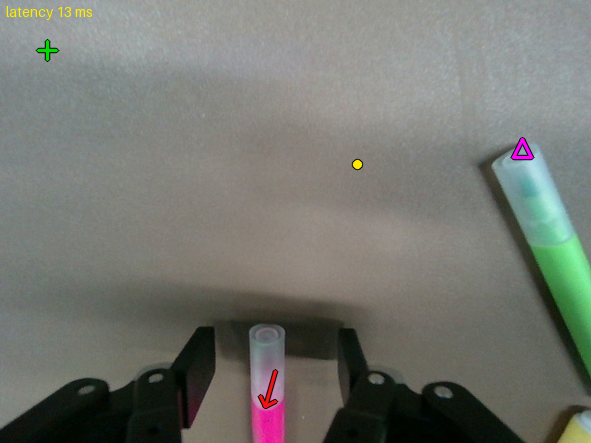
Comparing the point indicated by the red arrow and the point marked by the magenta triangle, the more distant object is the point indicated by the red arrow.
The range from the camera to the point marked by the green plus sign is 125 mm.
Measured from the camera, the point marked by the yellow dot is 134 mm away.
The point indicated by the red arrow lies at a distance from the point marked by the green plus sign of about 168 mm.
